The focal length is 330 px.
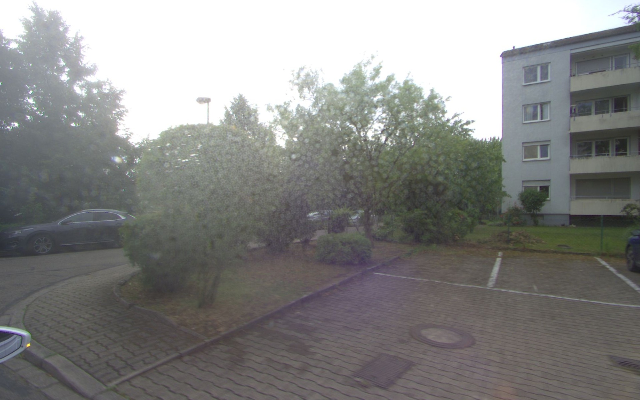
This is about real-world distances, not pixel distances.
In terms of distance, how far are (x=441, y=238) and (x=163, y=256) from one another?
10.0m

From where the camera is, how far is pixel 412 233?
41.8 feet

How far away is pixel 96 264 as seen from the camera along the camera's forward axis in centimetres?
905

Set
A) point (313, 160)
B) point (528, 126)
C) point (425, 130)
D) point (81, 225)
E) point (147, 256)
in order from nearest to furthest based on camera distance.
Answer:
point (147, 256)
point (425, 130)
point (313, 160)
point (81, 225)
point (528, 126)

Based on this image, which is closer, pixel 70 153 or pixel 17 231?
pixel 17 231

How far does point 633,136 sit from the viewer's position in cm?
2230

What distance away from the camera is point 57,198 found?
15653 mm

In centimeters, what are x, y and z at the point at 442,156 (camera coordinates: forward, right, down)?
(984, 366, -144)

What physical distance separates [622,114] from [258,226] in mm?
27129

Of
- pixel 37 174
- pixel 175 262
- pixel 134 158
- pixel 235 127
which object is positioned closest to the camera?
pixel 235 127

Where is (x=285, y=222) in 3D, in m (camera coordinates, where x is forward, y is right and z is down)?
(10.02, -1.08, 0.47)

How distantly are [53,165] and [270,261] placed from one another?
11492 mm

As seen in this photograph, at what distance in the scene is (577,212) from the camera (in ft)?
73.9

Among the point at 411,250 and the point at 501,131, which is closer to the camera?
the point at 411,250

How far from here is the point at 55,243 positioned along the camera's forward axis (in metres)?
11.1

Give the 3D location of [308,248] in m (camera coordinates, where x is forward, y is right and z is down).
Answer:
(11.60, -0.42, 1.43)

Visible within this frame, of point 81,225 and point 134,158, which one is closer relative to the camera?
point 81,225

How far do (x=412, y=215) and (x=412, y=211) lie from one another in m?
0.32

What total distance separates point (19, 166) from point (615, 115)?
3314 centimetres

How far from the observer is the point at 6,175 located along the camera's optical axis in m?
13.7

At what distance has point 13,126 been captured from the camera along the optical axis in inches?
616

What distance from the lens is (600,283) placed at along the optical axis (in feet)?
22.9

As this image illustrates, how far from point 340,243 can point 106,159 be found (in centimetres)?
1274
